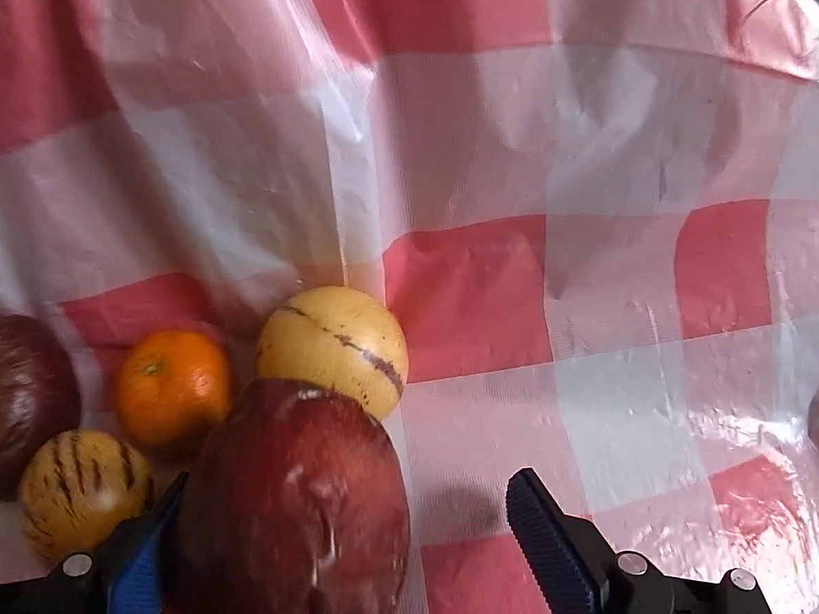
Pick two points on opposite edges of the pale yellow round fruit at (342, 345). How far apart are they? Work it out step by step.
Physical size ≈ 4.2 cm
Endpoints: (268, 318), (407, 369)
Size in the image = √((407 - 268)² + (369 - 318)²) = 148 px
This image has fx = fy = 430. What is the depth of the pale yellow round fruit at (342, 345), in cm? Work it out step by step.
Distance = focal length · physical size / size in the image = 430 · 4.2 / 148 = 12.2 cm
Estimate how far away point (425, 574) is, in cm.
11.2
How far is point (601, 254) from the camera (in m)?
0.126
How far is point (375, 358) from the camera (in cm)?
11.5
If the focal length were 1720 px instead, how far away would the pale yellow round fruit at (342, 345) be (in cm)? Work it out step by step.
Distance = focal length · physical size / size in the image = 1720 · 4.2 / 148 = 48.8 cm
